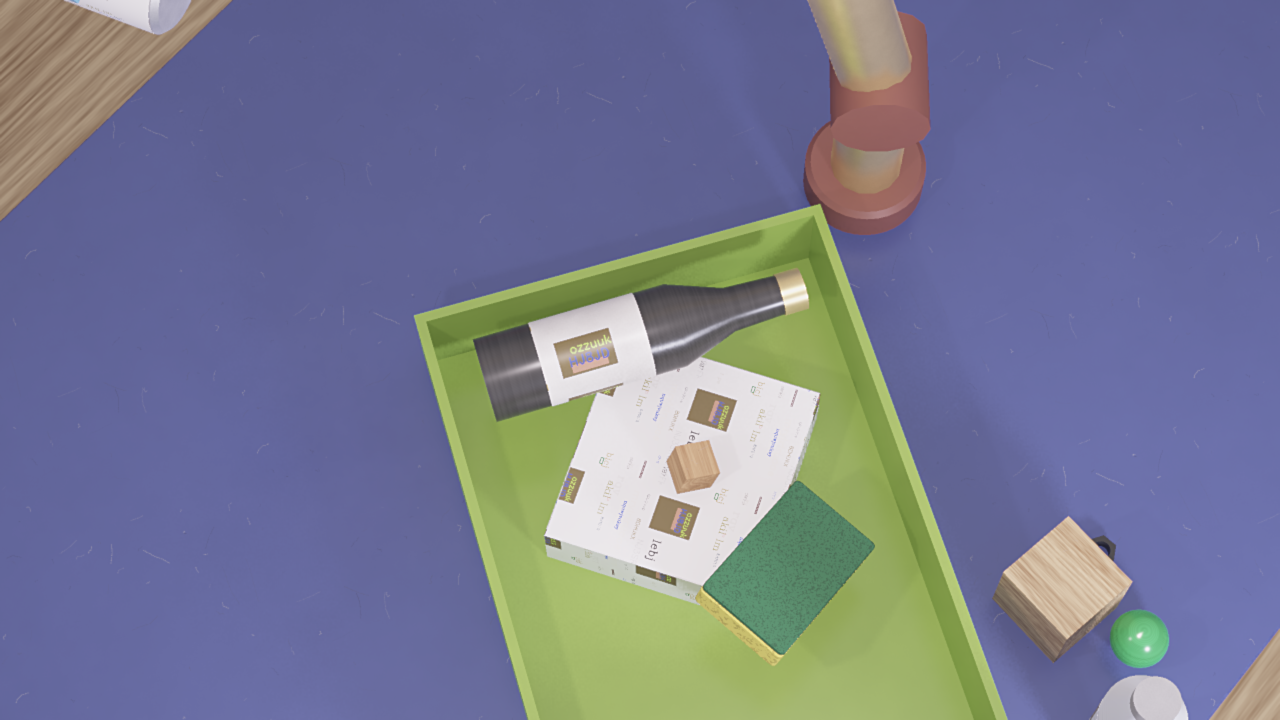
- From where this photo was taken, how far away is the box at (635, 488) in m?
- 1.64 m
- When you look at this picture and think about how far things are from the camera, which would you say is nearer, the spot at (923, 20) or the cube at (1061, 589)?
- The cube at (1061, 589)
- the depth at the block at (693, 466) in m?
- 1.61 m
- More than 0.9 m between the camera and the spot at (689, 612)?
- Yes
